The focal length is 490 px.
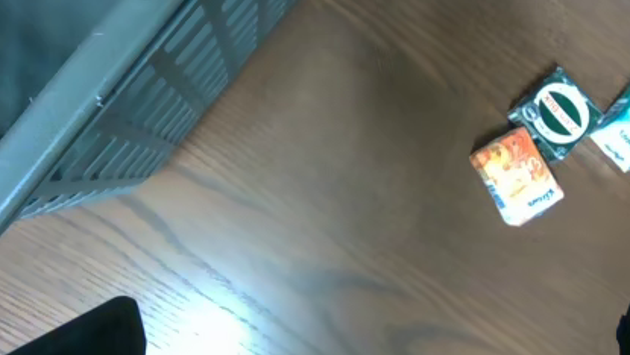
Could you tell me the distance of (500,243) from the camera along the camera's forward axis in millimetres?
437

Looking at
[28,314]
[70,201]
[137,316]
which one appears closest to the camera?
[137,316]

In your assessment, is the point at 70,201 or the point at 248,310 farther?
the point at 248,310

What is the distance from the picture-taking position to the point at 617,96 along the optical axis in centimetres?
44.9

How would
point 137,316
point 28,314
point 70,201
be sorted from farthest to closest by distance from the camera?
point 28,314 > point 70,201 > point 137,316

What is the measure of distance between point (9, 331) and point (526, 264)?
433 millimetres

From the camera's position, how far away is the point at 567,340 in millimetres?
433

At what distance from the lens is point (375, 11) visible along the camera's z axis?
449mm

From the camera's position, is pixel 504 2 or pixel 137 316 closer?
pixel 137 316

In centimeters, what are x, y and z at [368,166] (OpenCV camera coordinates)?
(4.8, -1.0, 43.9)

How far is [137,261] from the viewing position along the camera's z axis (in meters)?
0.429

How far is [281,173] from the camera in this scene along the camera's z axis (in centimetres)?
43.6

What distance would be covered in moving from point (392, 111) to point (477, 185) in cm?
10.4

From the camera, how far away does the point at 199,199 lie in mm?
433

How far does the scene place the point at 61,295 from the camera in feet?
1.397

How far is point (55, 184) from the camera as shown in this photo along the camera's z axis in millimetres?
248

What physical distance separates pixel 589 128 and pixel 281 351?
0.337m

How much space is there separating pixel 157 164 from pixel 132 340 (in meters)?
0.322

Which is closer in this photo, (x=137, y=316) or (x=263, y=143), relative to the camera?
(x=137, y=316)

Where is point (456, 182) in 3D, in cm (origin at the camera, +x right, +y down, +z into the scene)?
(12.9, 0.5, 44.0)

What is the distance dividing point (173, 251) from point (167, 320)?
56 millimetres

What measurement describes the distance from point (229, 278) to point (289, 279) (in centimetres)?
4.9

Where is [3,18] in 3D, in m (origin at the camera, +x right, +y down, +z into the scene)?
(-0.257, -0.133, 0.437)
